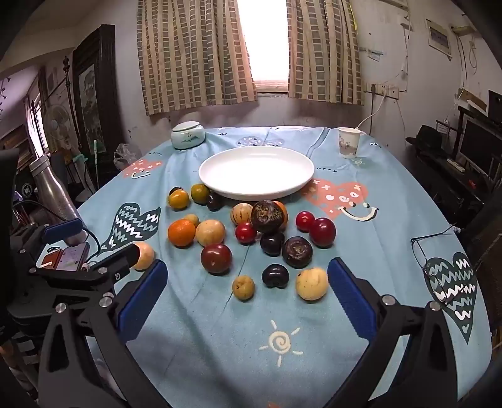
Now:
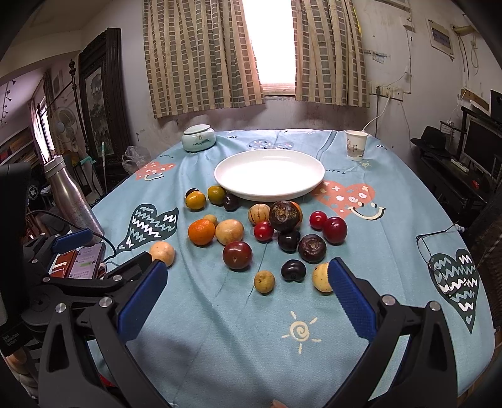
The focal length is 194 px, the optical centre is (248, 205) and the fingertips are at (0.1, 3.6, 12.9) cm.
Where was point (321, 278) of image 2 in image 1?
[305, 286]
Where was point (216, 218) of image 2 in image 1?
[197, 218]
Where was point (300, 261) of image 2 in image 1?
[282, 266]
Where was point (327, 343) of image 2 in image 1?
[309, 356]
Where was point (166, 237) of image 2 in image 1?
[147, 238]
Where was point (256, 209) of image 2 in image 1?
[239, 209]
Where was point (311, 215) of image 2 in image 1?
[297, 216]
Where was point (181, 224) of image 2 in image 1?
[162, 224]
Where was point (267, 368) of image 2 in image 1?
[242, 382]
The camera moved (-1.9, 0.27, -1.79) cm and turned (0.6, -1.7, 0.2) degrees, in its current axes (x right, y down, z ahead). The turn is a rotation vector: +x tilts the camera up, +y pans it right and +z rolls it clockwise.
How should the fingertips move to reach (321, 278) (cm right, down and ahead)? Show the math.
Match in image 1: (305, 286)
Lens distortion: too large to triangulate
Depth ~ 20.2 cm
Right of the camera ~ 8.5 cm
Down from the camera ~ 8.6 cm
Offset = (right, down, depth) - fingertips = (8.5, 8.6, 20.2) - (0.1, 3.6, 12.9) = (8.4, 5.0, 7.3) cm
Between the fingers? no
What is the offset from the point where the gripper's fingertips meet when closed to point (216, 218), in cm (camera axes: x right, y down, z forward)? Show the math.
Match in image 1: (197, 218)
Lens distortion: small
With the camera's turn undone = (197, 218) rotated by (-0.6, 1.7, -0.2) degrees = (203, 220)
Shift in x = 203 - 216 = -13 px
Pixels from centre = 203 - 248 = -45 px
Depth = (focal length * move right - pixels from centre * move ahead) / shift = (194 * (-1.9) - (-45) * (-1.79)) / (-13) = (-368.6 - 80.55) / (-13) = -449.15 / (-13) = 34.5 cm
Right of the camera ~ -5.9 cm
Down from the camera ~ 2.5 cm
Offset = (right, down, depth) - fingertips = (-5.9, 2.5, 34.5) - (0.1, 3.6, 12.9) = (-6.0, -1.1, 21.6) cm
Between the fingers? no
